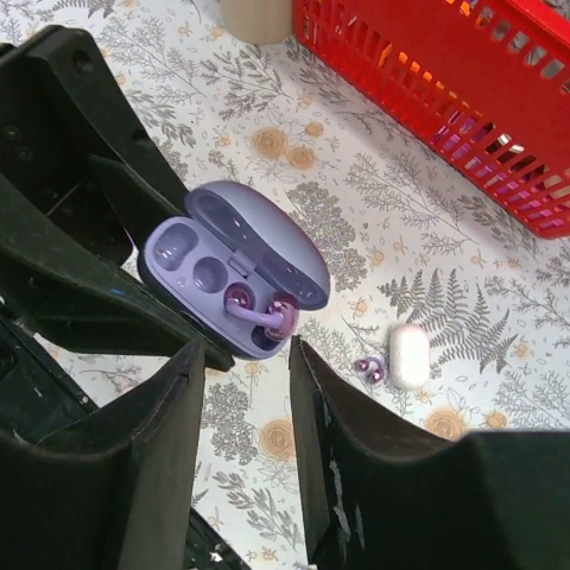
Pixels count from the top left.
**How far off is the white pill-shaped capsule @ (410, 343) from the lavender charging case @ (235, 238)?
A. 35.7 centimeters
B. 19.3 centimeters**
A

**gripper aperture needed for the white pill-shaped capsule @ (410, 343)?
A. 2.5 centimeters
B. 1.1 centimeters
C. 3.9 centimeters
D. 1.6 centimeters**
C

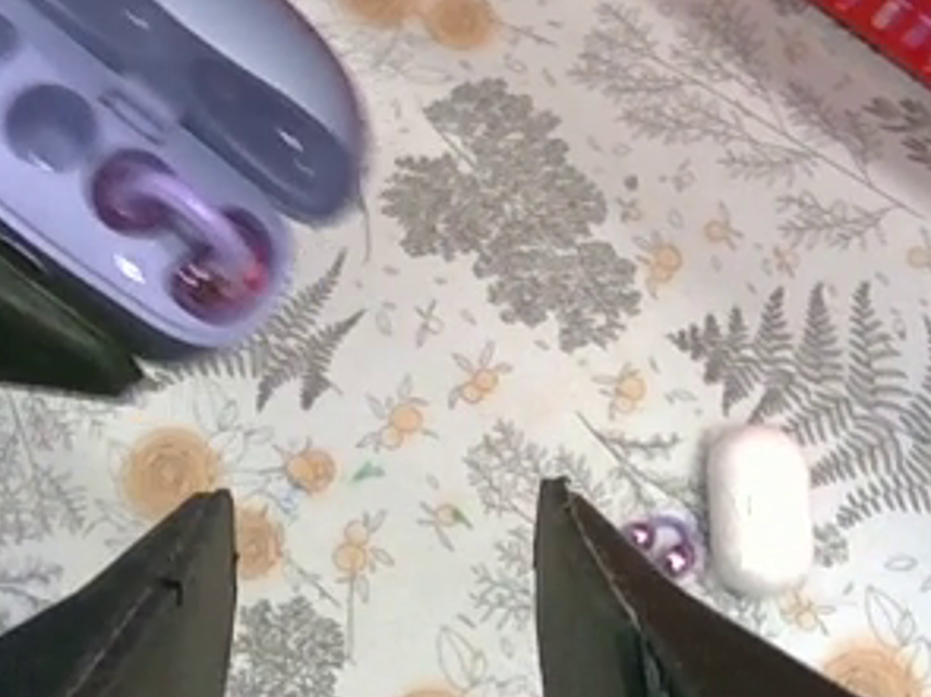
**How far off is the lavender charging case @ (124, 39) from the white pill-shaped capsule @ (762, 512)?
A. 37.2 centimeters
B. 77.2 centimeters**
A

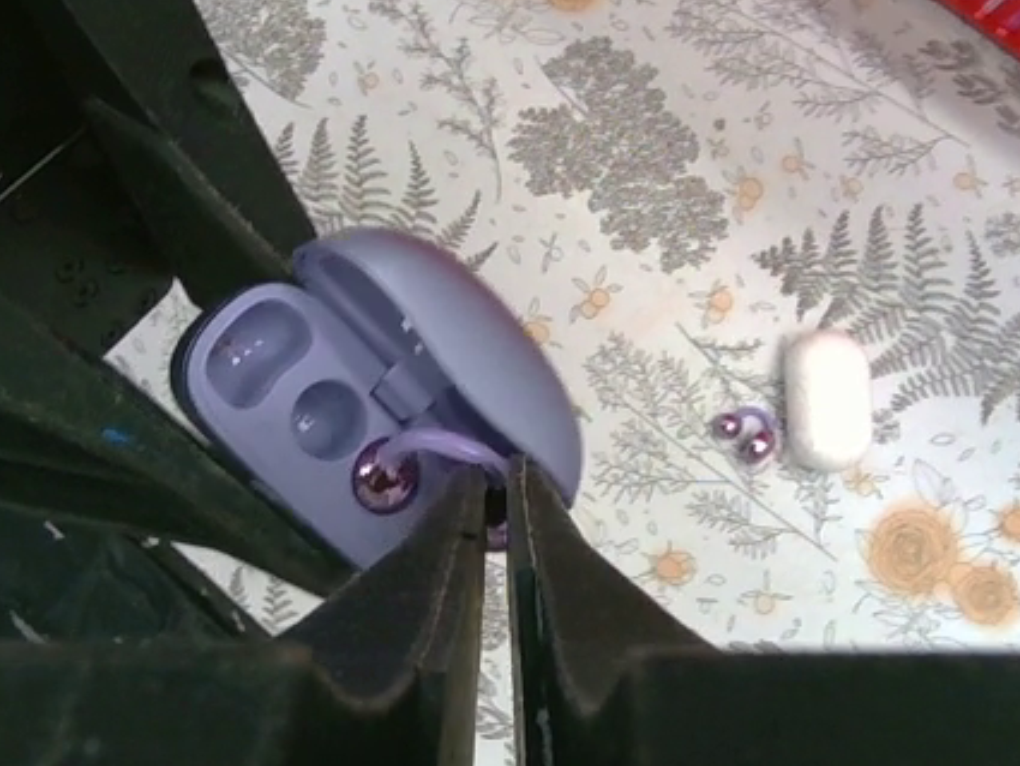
**How far off is the white pill-shaped capsule @ (826, 368) from the lavender charging case @ (390, 342)?
A. 63.8 centimeters
B. 34.0 centimeters**
B

